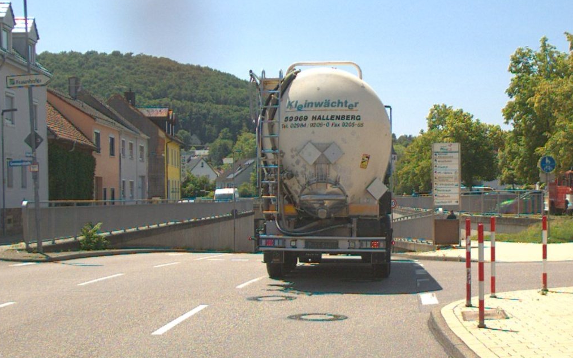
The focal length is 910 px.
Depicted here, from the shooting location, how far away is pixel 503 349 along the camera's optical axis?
8.59 metres

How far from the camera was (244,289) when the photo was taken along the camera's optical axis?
15.9 meters

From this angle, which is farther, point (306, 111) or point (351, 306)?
point (306, 111)

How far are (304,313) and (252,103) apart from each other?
486 cm

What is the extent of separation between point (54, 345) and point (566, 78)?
39.2 meters

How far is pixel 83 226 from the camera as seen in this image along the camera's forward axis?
108 ft

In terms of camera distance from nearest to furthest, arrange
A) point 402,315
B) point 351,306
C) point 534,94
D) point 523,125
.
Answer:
point 402,315
point 351,306
point 534,94
point 523,125

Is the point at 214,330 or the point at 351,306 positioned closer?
the point at 214,330

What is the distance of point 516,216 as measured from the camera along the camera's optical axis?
4512 cm

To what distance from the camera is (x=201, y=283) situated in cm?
1710

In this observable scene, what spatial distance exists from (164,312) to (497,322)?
4682mm

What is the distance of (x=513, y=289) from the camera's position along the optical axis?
14.7 meters

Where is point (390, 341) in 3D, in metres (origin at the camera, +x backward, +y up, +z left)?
(-9.94, -1.70, -1.14)

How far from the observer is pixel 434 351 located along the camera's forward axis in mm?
9266

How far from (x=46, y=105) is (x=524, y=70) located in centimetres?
2658

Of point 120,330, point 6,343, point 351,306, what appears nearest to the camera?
point 6,343

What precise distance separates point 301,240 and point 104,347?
6795 mm

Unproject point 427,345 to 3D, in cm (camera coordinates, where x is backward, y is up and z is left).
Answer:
(-967, -169, -151)

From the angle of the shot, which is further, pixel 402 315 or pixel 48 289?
pixel 48 289

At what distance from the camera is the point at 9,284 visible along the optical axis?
17.1 meters

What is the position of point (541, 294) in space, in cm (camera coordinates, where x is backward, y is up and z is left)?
(-1267, -156, -358)

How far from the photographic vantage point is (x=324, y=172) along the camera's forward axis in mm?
15915

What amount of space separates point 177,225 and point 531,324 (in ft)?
141
